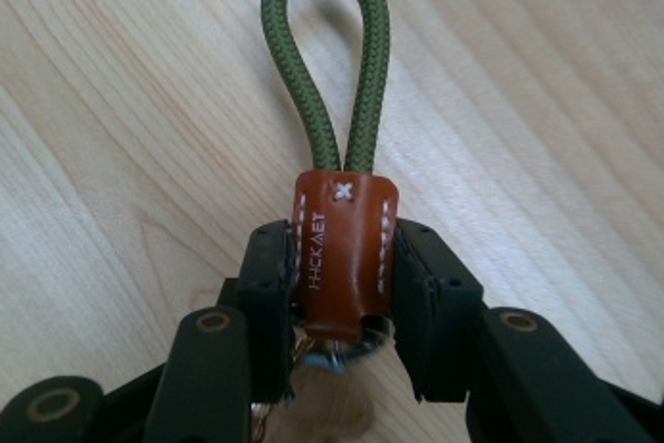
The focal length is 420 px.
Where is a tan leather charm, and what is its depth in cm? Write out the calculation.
Location: (346, 202)
Edges: (334, 339), (347, 172)
Size in pixels = sqrt((347 - 334)**2 + (339 - 172)**2) = 168 px
Actual size ~ 3.6 cm
Depth = focal length * actual size / size in pixels = 420 * 3.6 / 168 = 9.0 cm
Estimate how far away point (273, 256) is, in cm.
8.4
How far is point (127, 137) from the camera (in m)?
0.131
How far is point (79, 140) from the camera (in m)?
0.131
